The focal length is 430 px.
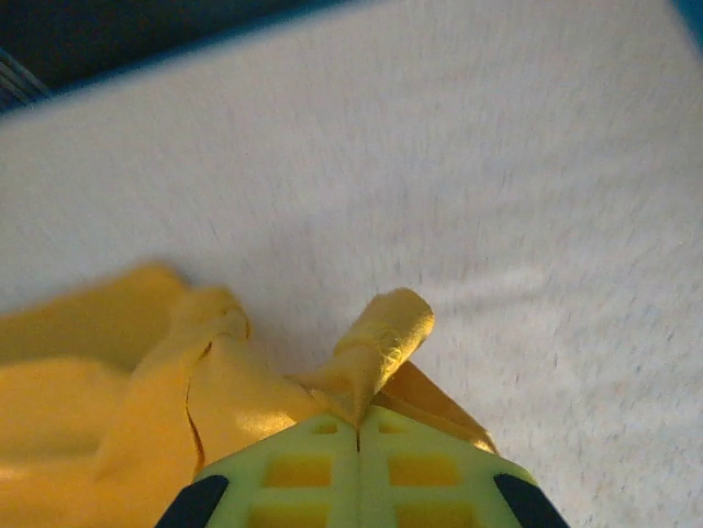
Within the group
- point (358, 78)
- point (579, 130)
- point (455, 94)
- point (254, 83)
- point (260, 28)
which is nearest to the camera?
point (579, 130)

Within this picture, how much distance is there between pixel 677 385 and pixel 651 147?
205 mm

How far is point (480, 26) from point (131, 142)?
436 millimetres

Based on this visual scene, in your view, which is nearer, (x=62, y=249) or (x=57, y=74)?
(x=62, y=249)

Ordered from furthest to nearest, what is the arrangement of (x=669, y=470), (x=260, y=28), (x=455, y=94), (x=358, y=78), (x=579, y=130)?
(x=260, y=28) → (x=358, y=78) → (x=455, y=94) → (x=579, y=130) → (x=669, y=470)

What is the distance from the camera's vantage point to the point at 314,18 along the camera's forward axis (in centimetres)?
53.1

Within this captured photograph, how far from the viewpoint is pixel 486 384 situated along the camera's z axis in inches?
13.68

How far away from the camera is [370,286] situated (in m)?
0.398

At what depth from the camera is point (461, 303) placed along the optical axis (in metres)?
0.373

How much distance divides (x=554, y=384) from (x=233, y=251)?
0.321 m

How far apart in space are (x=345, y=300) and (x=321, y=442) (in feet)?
1.069

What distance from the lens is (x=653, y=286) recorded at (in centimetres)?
34.2

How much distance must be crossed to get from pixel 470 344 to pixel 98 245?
42.2cm

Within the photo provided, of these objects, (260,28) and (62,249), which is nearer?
(62,249)

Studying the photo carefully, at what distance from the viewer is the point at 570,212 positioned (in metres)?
0.377

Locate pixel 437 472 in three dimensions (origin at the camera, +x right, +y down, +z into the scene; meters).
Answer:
(0.014, 0.034, 0.072)

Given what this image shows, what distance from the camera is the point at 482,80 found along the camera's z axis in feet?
1.454

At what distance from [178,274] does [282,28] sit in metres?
0.335

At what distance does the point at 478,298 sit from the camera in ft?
1.219

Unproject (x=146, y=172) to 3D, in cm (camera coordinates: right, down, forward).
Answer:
(-24.7, -11.5, 51.1)

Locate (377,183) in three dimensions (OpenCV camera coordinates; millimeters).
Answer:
(24, -85, 432)

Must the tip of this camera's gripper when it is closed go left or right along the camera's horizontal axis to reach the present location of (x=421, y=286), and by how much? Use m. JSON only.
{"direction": "right", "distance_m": 0.060}

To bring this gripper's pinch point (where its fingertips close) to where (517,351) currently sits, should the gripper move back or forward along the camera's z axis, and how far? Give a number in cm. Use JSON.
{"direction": "forward", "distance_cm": 25.7}

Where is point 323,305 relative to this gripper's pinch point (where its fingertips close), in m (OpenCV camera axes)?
(-0.029, 0.000, 0.310)

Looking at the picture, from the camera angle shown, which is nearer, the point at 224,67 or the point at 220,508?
the point at 220,508

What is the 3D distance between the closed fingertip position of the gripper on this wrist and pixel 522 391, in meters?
0.287

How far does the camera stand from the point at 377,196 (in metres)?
0.427
